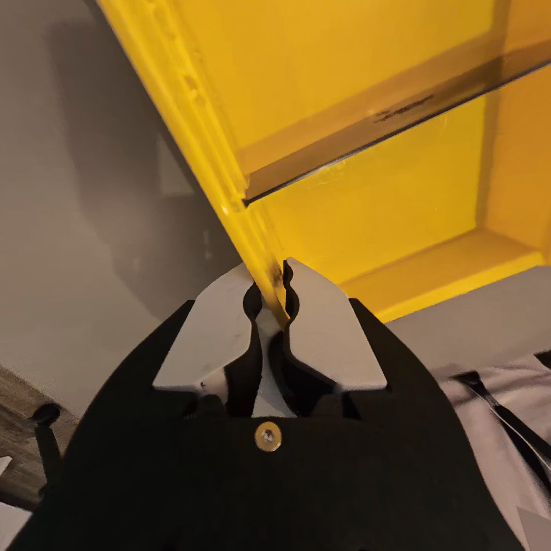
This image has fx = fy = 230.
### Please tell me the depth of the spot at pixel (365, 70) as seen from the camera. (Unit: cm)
Its depth is about 14.6 cm.

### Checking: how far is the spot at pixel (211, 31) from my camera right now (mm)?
I'd estimate 127 mm.

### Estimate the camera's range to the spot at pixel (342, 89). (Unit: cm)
The spot at pixel (342, 89) sits about 15.0 cm away.

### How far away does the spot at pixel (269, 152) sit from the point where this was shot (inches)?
6.3 in from the camera.

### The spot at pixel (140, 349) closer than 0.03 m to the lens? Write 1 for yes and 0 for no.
0

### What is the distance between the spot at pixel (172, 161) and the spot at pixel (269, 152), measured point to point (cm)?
I get 6.8 cm.

